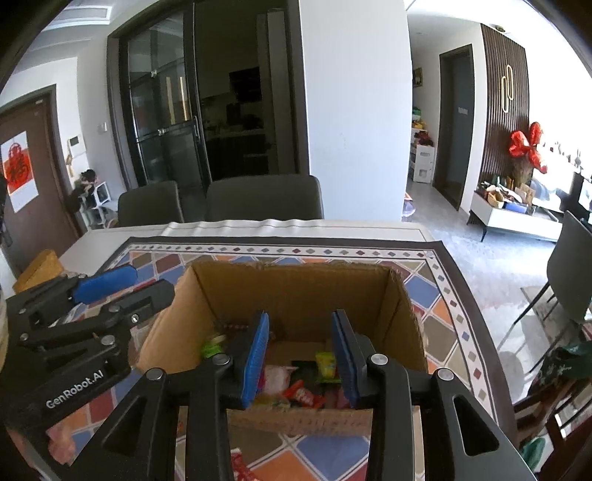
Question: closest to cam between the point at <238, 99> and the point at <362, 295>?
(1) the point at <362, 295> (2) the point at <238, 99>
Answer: (1) the point at <362, 295>

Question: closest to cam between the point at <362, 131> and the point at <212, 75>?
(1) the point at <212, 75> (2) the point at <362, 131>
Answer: (2) the point at <362, 131>

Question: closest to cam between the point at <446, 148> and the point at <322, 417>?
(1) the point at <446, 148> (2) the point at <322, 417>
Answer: (2) the point at <322, 417>

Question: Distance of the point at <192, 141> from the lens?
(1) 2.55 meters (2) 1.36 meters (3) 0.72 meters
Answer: (2) 1.36 meters

